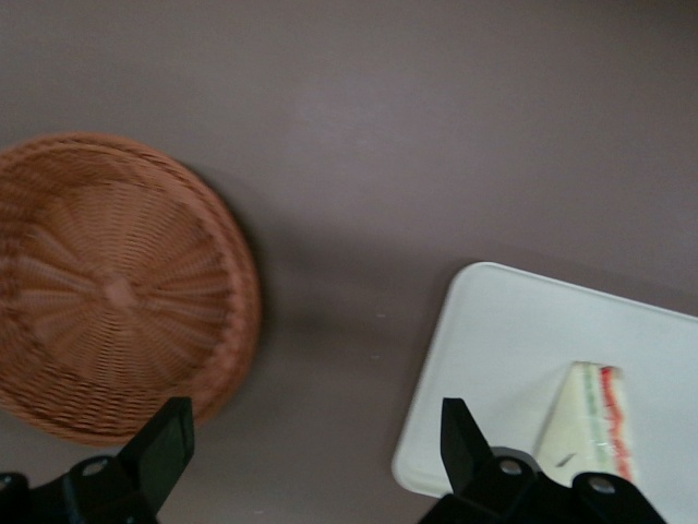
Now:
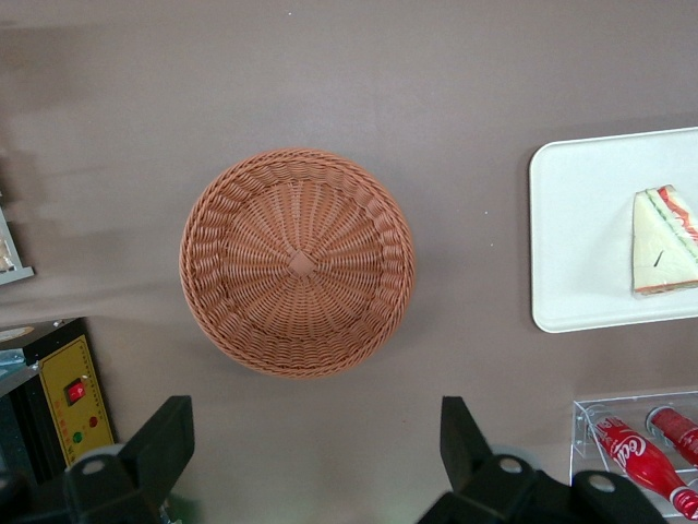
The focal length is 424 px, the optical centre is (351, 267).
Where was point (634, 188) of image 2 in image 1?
[574, 354]
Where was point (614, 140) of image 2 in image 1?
[571, 288]
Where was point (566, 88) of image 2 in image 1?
[534, 202]
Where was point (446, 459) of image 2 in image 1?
on the gripper
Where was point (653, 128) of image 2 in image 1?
[623, 292]
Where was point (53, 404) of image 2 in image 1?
out of view
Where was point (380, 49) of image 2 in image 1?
[314, 59]
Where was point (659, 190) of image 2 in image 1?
[602, 369]
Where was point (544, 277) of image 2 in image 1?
[426, 420]
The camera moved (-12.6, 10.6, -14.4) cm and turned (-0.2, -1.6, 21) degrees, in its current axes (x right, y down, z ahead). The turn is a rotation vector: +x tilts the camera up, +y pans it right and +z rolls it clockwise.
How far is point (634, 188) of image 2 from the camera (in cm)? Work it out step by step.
In image 1: (574, 354)
Lens distortion: small
Corrected for the turn = (574, 354) rotated by (0.2, 1.6, -21) degrees = (606, 265)
Parallax in y = 265 − 188 = 77 px
Pixels from centre = 265 − 267 = -2 px
Depth = (focal length × move down − pixels from centre × move ahead) ÷ parallax = (424 × 10.6 − (-2) × (-14.4)) ÷ 77 = (4494.4 − 28.8) ÷ 77 = 4465.6 ÷ 77 = 58.0 cm
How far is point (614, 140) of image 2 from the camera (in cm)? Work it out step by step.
In image 1: (571, 288)
Lens distortion: small
Corrected for the turn = (571, 288) rotated by (0.2, 1.6, -21) degrees = (579, 203)
Parallax in y = 203 − 140 = 63 px
Pixels from centre = 203 − 267 = -64 px
Depth = (focal length × move down − pixels from centre × move ahead) ÷ parallax = (424 × 10.6 − (-64) × (-14.4)) ÷ 63 = (4494.4 − 921.6) ÷ 63 = 3572.8 ÷ 63 = 56.7 cm
